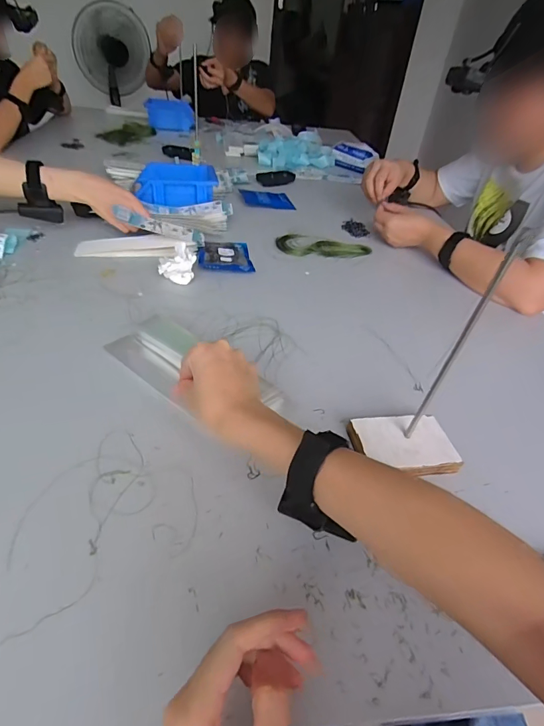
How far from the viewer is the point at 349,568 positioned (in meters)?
0.34

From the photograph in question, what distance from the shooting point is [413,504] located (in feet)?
0.81

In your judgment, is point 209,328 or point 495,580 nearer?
point 495,580

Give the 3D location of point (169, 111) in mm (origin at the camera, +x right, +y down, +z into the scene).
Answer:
(-368, -900, 1449)

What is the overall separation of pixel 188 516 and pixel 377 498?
18.1cm

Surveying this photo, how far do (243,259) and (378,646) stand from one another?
60.7cm

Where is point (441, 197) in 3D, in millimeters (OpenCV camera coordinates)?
(443, -433, 1056)

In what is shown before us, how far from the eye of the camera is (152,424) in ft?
1.42

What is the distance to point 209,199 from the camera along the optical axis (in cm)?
85.5

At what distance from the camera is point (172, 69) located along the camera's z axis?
1.53 metres

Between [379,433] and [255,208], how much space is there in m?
0.68

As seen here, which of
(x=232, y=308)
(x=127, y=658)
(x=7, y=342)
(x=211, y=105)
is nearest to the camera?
(x=127, y=658)

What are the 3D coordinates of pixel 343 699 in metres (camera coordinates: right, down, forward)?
(0.048, 0.227, 0.272)

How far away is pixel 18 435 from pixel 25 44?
4.659 feet

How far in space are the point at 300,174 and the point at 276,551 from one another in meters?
1.16

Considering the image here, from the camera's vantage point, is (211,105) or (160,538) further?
(211,105)

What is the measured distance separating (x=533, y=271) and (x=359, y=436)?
0.48 m

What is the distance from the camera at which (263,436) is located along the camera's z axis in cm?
31.5

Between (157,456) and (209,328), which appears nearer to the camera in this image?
(157,456)

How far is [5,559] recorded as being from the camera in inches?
12.42

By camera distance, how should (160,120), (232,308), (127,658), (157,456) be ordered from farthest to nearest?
(160,120) > (232,308) > (157,456) > (127,658)

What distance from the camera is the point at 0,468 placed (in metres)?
0.38

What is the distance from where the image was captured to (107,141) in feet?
4.12
